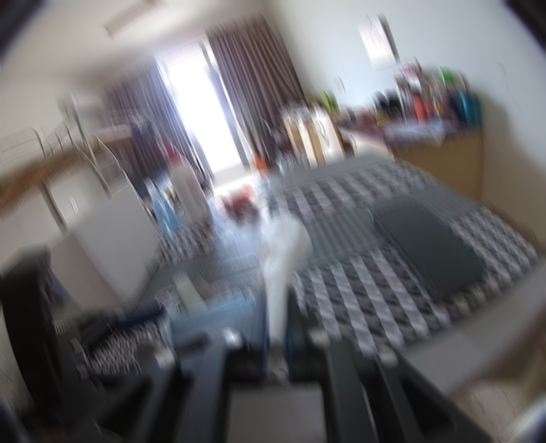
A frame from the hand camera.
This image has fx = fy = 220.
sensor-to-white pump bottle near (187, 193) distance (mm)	437
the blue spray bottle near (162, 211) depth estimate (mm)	497
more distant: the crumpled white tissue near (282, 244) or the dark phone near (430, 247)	dark phone
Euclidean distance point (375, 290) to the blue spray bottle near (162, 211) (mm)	489
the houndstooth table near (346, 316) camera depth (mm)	175
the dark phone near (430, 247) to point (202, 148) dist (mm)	4055
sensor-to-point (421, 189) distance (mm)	315
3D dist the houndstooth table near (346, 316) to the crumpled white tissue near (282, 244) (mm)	99
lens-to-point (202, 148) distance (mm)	3727
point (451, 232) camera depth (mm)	193
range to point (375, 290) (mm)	188
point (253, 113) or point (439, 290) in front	point (439, 290)
